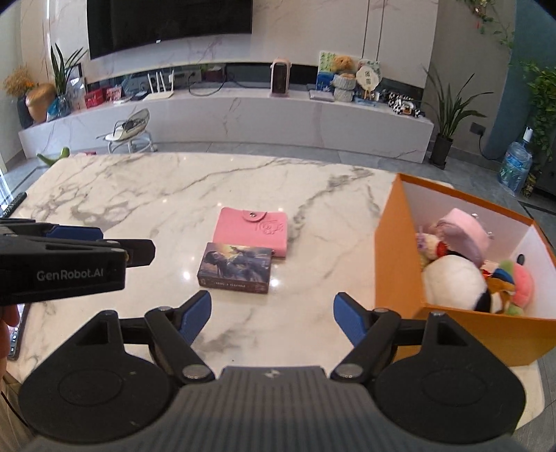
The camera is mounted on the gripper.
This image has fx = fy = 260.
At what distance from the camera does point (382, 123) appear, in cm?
Somewhere near 138.6 cm.
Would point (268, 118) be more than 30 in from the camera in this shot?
yes
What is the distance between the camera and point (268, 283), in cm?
30.6 cm.
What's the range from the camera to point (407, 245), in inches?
I'd say 9.5 in.
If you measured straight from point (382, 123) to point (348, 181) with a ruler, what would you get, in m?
They're about 1.154 m apart.
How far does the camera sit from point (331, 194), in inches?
The camera is 18.7 in from point (331, 194).
